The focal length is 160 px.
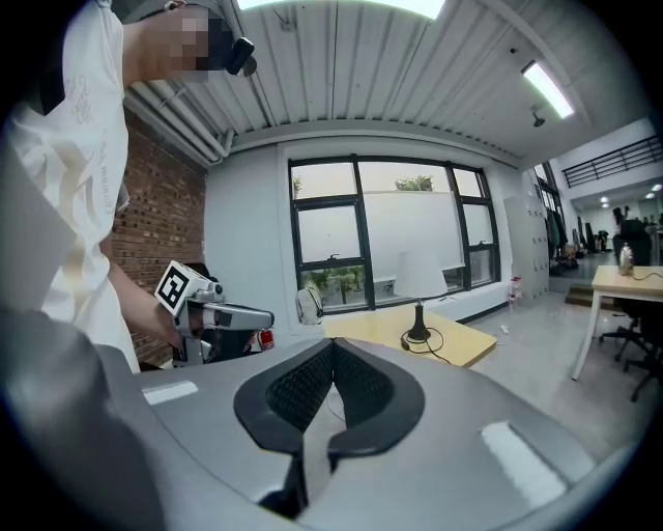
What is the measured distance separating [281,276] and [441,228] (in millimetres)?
2403

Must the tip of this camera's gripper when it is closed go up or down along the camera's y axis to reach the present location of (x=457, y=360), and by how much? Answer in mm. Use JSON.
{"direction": "down", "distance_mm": 273}

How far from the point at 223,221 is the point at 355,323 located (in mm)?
1921

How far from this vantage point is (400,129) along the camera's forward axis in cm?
165.1

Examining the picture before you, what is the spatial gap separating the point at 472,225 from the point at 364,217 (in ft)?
6.548

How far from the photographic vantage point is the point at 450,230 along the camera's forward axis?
2.138 m

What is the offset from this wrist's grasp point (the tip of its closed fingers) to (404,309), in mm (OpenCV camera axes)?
(454, 261, 814)

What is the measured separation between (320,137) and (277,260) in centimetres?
166.3

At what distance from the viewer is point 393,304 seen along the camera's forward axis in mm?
2030

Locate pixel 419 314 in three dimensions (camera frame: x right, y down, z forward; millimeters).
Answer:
(353, 227, 586)

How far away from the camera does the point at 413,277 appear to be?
1.728 feet

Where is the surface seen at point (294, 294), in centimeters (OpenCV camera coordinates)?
(-44.8, 38.8, 174.2)

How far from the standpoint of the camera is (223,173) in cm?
169.3

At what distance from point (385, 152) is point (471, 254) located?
2.175 m

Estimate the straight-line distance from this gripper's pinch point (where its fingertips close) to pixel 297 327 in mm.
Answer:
1794

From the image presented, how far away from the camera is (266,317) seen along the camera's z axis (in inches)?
8.57

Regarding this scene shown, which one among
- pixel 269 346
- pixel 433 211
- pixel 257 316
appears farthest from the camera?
pixel 433 211

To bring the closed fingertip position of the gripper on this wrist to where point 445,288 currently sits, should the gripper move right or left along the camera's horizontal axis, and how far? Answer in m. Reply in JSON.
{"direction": "right", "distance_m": 0.430}

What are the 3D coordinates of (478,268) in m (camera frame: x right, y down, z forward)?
(2.547, 0.142, 2.194)

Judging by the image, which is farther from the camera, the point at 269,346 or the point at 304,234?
the point at 304,234

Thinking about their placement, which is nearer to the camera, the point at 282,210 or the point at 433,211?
the point at 282,210

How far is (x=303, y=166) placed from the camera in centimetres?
204.2

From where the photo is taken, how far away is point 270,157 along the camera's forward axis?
1731 millimetres

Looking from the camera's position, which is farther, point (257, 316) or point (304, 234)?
point (304, 234)

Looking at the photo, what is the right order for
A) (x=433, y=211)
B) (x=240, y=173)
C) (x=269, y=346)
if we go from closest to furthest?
(x=269, y=346), (x=240, y=173), (x=433, y=211)

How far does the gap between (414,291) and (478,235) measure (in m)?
2.798

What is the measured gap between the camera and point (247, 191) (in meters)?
1.717
